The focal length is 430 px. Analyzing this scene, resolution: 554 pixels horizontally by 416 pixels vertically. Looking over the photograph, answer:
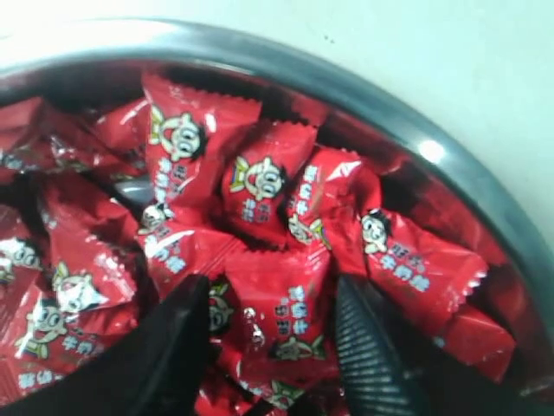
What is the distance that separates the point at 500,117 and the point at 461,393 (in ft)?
0.29

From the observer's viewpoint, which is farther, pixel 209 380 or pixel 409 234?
pixel 209 380

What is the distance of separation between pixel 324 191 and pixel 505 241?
4.6cm

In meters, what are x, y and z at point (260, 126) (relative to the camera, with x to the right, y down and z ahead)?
(-0.004, -0.018, 0.118)

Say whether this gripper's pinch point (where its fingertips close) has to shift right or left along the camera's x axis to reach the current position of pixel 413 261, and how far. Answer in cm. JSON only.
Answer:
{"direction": "right", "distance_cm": 3.8}

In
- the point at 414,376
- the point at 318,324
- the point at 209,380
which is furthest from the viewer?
the point at 209,380

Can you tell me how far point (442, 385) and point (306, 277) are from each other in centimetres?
5.6

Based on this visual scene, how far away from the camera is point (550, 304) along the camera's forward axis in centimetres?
10.0

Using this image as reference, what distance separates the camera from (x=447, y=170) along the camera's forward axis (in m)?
0.10

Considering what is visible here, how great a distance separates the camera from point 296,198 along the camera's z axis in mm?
124

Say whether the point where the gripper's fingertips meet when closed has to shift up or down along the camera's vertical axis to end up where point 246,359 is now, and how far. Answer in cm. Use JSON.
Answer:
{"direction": "down", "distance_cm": 1.9}

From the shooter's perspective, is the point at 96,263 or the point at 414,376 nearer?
the point at 414,376

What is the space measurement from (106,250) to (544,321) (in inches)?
4.51

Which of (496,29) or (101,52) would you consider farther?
(496,29)

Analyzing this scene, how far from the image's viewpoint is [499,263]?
4.09 inches

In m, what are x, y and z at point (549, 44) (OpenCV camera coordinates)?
(0.077, -0.041, 0.121)

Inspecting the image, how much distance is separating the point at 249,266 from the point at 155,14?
0.08m

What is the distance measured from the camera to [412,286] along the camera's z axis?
0.12m

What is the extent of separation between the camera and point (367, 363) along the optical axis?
89 millimetres

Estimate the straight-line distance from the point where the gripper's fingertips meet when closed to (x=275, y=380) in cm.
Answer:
2.7

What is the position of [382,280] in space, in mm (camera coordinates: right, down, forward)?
(30, 26, 121)

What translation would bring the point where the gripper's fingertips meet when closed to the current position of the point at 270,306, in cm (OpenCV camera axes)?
(-0.1, 0.1, 0.0)

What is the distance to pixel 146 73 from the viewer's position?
4.20 inches

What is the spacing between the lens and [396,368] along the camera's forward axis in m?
0.07

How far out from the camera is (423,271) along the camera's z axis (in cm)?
11.7

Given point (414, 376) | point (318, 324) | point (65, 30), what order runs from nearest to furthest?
point (414, 376)
point (65, 30)
point (318, 324)

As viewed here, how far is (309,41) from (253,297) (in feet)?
0.25
